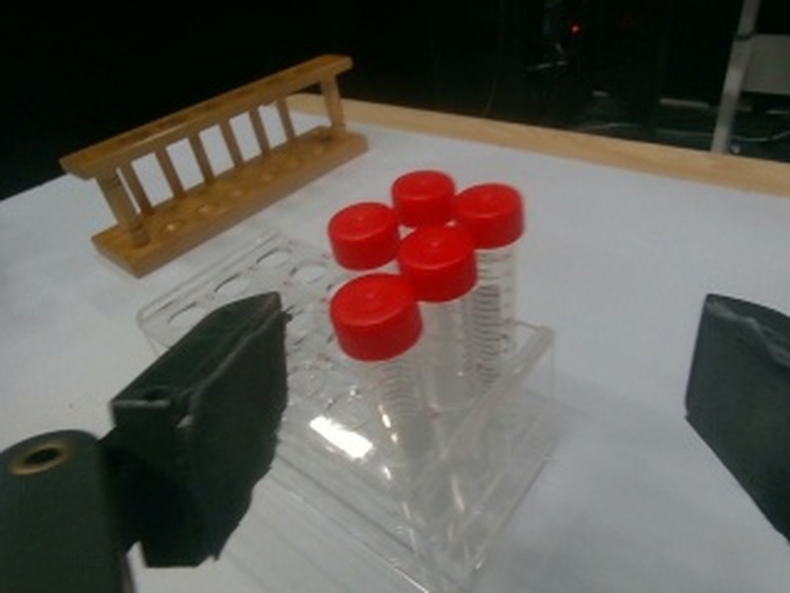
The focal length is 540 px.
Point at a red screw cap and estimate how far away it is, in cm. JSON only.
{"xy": [374, 312], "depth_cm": 12.1}
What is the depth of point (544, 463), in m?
0.228
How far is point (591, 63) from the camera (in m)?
2.021
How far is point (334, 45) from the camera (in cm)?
172.3
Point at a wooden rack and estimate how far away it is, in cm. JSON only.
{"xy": [164, 228], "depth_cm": 40.7}
